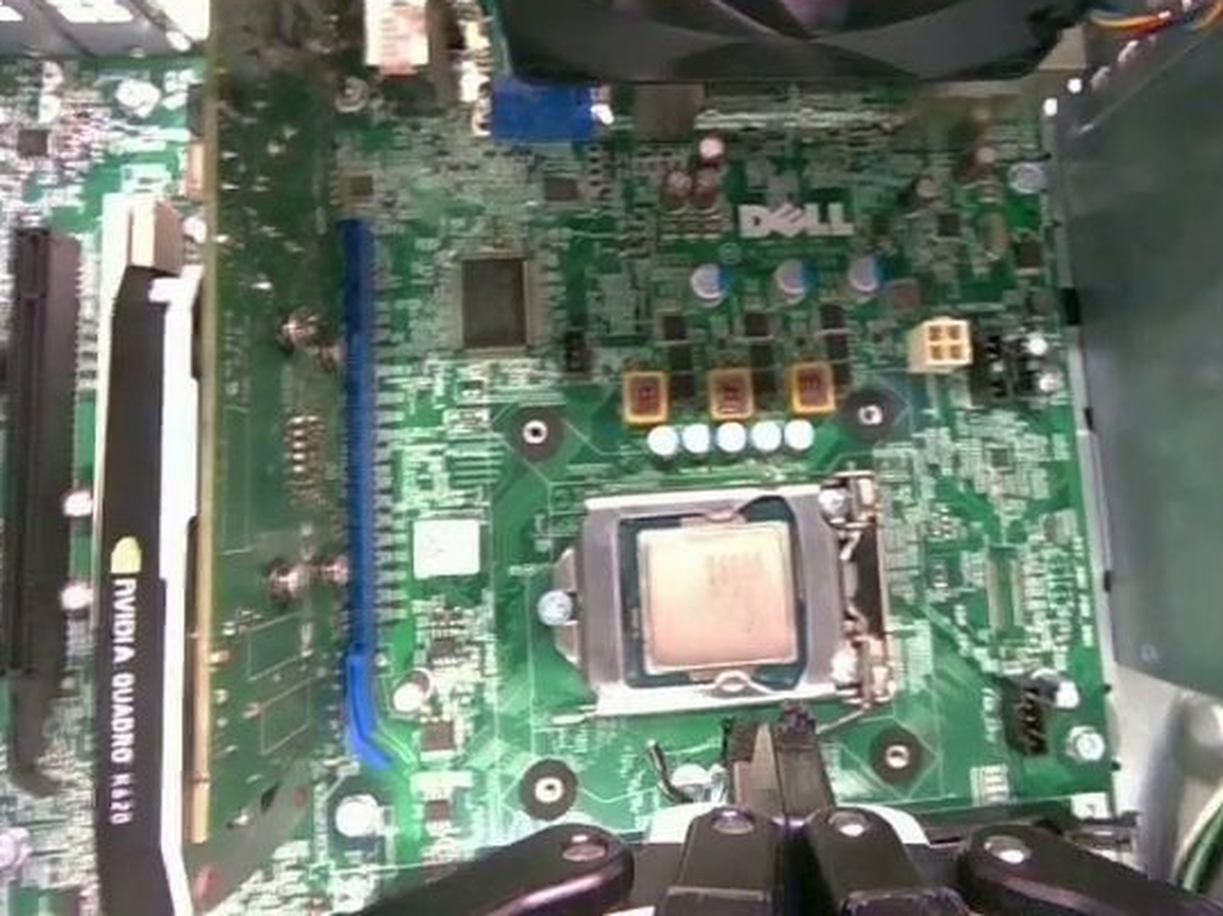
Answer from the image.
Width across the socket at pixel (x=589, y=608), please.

~1.8 in

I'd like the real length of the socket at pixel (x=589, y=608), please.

~2.9 in

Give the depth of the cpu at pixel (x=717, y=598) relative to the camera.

~7.5 in

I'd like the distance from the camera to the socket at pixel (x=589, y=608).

~7.5 in

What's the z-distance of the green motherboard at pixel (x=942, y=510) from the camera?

~8.1 in

